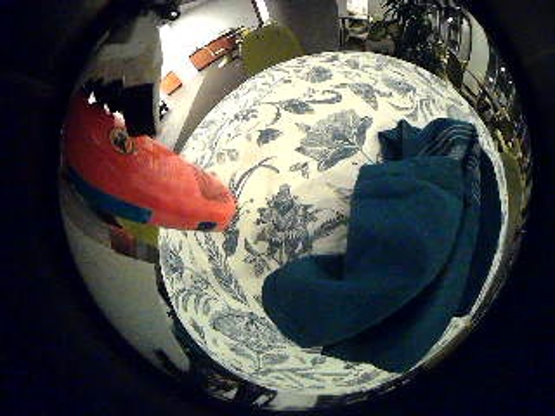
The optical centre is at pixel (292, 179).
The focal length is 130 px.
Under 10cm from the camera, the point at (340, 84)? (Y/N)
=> N
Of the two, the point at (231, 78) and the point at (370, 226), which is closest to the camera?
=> That would be the point at (370, 226).
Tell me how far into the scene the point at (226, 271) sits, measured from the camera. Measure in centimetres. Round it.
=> It's roughly 13cm from the lens.
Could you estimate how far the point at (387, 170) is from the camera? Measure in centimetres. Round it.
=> It's 9cm away.
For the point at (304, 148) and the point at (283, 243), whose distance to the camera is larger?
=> The point at (304, 148) is further away.
